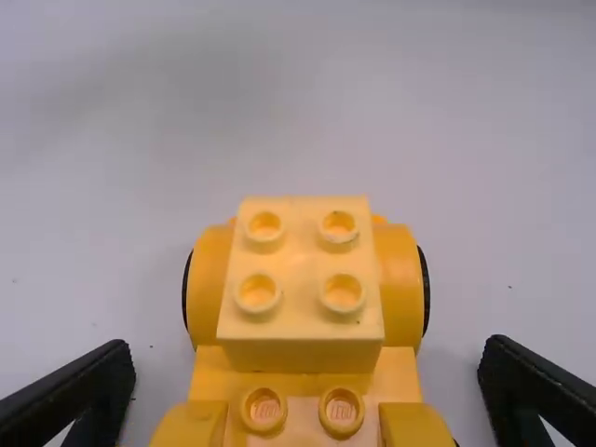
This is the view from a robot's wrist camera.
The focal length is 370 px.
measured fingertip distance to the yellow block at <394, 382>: 24mm
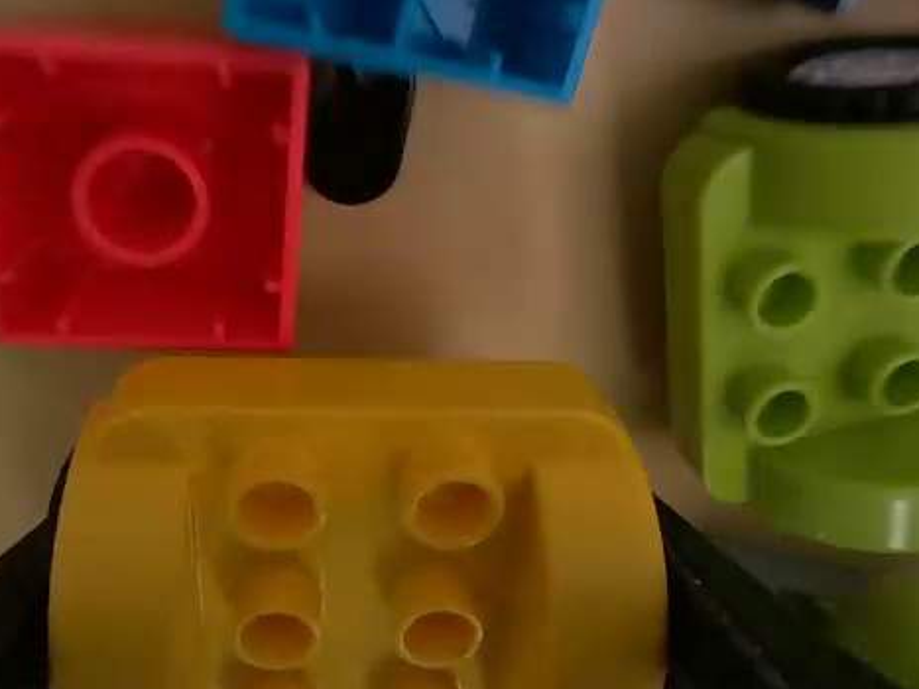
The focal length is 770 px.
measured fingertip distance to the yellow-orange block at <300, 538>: 24mm
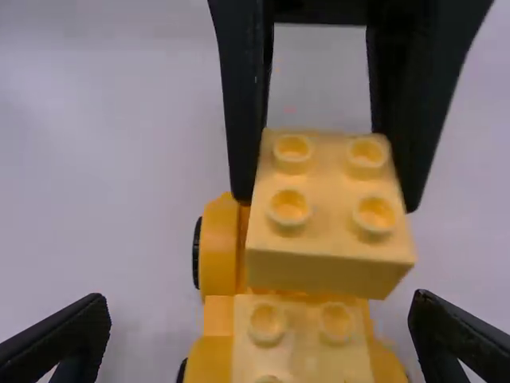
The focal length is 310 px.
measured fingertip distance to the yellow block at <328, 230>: 43mm
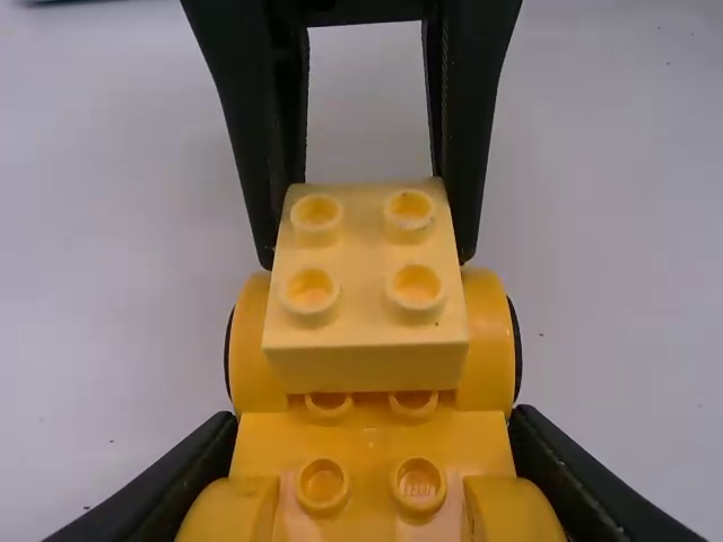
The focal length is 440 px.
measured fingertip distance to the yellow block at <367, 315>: 36mm
